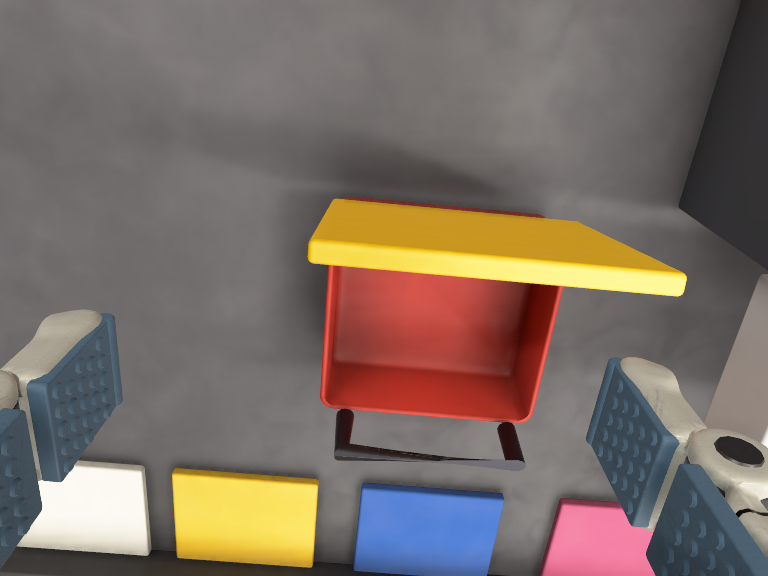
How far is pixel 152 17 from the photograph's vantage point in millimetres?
308

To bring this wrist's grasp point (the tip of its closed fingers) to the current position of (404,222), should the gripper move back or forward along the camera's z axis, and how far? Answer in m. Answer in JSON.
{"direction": "forward", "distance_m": 0.103}

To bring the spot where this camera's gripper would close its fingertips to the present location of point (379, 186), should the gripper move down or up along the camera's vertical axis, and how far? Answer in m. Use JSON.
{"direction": "up", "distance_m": 0.076}

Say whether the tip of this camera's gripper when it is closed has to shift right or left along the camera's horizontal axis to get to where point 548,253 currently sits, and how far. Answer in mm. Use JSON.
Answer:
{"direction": "right", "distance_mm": 60}

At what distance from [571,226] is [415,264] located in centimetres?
11.6

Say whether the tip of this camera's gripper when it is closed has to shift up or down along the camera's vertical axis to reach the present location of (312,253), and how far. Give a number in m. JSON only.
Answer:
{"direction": "up", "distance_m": 0.030}

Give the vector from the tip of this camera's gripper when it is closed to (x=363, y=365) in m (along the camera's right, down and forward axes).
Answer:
(-0.008, 0.029, 0.246)

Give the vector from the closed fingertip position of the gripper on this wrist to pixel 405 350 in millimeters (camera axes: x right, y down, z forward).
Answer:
(18, 19, 246)

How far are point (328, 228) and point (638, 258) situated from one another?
10.7cm

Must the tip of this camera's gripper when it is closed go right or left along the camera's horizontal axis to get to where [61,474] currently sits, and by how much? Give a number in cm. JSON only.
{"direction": "left", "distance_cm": 5.5}

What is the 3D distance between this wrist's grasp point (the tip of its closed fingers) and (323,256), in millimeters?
62

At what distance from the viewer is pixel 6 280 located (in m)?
0.369

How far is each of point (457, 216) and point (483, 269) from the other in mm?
85

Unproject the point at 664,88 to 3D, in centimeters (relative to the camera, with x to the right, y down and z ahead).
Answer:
(14.6, -10.4, 32.1)

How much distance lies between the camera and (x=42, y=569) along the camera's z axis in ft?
1.427

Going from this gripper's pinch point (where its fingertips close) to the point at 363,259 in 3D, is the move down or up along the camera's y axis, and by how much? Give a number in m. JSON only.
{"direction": "up", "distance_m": 0.029}

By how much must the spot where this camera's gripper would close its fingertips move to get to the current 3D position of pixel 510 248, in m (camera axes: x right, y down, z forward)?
(0.048, -0.033, 0.069)

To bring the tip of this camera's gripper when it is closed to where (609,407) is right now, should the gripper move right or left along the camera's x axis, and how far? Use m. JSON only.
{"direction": "right", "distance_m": 0.054}

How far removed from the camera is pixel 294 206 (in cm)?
34.9

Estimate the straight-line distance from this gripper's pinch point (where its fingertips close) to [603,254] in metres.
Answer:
0.115
